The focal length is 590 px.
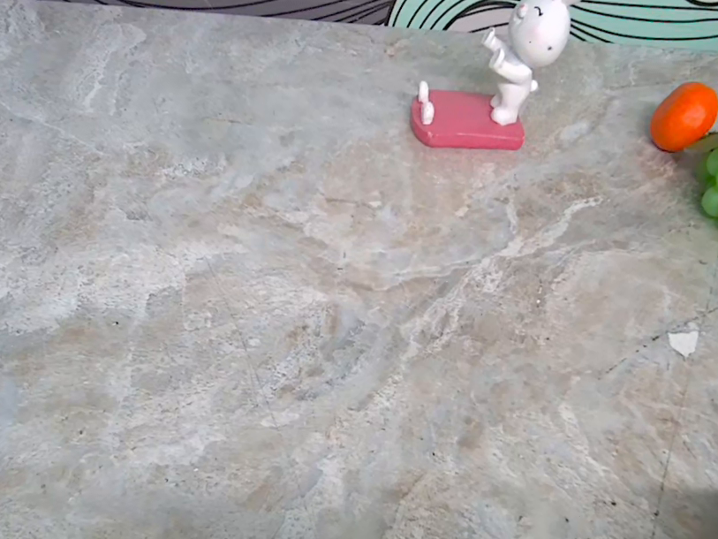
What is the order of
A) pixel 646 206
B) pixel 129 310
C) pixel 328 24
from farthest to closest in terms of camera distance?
pixel 328 24, pixel 646 206, pixel 129 310

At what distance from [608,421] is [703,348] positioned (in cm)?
8.0

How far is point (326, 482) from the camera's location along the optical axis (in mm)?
250

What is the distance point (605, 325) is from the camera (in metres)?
0.32

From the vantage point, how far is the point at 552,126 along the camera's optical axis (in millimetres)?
447

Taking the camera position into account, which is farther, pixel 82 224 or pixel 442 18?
pixel 442 18

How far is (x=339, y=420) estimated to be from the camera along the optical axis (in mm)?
271

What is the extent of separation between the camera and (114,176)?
0.37m

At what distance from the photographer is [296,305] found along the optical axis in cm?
31.5

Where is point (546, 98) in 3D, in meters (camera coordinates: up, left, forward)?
(0.118, -0.143, 0.473)

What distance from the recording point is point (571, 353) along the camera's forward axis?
307 millimetres

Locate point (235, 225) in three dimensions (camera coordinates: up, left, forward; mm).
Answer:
(21, 72, 352)

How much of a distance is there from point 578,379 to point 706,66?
1.176 feet

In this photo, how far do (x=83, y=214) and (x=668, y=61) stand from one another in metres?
0.47

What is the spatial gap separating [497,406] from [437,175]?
167mm

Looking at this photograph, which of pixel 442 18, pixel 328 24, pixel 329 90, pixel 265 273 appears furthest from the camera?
pixel 442 18

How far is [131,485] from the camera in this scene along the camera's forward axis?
24.3 centimetres

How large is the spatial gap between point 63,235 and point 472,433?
0.24 meters

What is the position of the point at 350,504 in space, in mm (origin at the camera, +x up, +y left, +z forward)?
(-94, 4, 244)

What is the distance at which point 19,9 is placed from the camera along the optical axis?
0.49 meters

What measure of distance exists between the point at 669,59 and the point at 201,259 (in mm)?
432

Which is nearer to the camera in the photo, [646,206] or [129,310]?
[129,310]

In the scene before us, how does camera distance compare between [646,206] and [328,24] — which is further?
[328,24]
